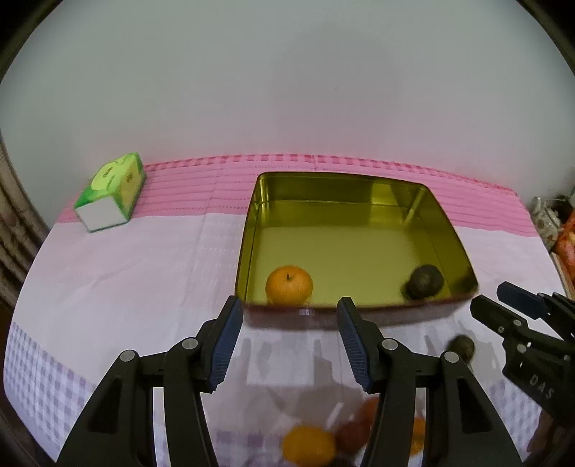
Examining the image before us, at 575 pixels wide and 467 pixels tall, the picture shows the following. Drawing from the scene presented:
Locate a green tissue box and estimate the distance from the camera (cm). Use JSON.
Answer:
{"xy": [111, 192], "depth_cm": 23.7}

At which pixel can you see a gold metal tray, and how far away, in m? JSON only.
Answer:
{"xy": [345, 187], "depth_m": 0.276}

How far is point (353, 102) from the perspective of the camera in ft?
0.991

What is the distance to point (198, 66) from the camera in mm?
252

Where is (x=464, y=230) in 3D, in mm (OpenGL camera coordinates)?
(283, 19, -272)

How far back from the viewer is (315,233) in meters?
0.264

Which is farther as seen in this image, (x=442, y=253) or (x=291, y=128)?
(x=291, y=128)

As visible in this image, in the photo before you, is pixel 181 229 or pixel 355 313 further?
pixel 181 229

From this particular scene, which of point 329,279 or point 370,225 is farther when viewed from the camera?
point 370,225

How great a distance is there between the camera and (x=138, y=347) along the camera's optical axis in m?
0.166

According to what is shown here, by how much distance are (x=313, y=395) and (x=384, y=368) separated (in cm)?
11.8

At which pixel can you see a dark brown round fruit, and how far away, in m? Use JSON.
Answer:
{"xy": [424, 282], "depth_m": 0.191}

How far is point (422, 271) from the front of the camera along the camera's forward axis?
0.652 feet

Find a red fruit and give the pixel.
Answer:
(354, 431)

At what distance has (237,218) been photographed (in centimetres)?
27.9

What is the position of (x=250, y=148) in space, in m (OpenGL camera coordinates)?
(-0.069, 0.172, -0.374)

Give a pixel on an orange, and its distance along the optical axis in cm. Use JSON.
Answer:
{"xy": [288, 285], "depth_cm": 18.3}

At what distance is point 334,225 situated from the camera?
27.3 centimetres

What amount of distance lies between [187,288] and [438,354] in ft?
0.886

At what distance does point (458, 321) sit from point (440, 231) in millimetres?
114

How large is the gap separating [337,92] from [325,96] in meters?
0.021

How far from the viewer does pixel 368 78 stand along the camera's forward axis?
0.267m
